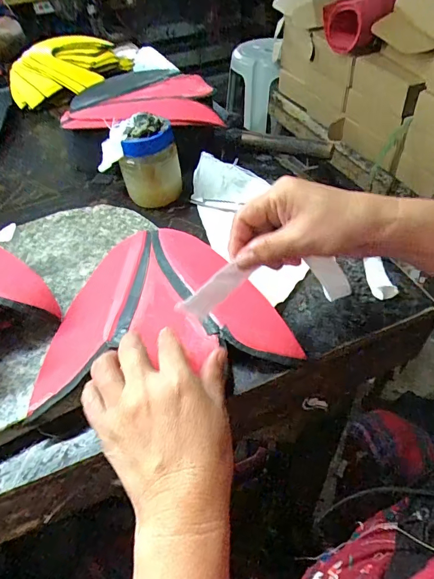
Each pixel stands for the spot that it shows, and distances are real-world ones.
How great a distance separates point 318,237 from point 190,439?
0.166 meters

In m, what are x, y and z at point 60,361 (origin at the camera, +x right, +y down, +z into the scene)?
(-0.137, 0.063, 0.361)

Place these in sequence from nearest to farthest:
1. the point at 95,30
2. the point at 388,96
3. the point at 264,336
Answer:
1. the point at 264,336
2. the point at 388,96
3. the point at 95,30

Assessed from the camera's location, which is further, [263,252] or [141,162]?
[141,162]

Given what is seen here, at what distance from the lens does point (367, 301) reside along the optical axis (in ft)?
1.334

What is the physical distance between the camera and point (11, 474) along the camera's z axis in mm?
316

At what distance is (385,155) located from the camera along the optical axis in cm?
101.4

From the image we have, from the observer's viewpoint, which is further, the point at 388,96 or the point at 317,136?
the point at 317,136

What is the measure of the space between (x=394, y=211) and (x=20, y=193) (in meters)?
0.535

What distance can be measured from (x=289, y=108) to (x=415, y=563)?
4.715ft

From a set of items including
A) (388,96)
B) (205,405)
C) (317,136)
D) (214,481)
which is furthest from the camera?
(317,136)

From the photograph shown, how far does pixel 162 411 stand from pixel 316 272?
19.2cm

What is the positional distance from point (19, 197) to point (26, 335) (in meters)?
0.310

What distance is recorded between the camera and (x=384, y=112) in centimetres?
103.4

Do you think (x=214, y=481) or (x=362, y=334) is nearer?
(x=214, y=481)

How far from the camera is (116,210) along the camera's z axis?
52.2 cm

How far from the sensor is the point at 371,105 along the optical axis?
1049 millimetres

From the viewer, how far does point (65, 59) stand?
2.979 feet

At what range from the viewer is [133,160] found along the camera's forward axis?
510mm

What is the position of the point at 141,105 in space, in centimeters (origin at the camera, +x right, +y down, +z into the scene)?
(-11.0, -26.7, 60.0)

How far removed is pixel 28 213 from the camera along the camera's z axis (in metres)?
0.576

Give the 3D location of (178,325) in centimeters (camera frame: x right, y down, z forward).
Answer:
(-3.5, 3.3, 37.2)
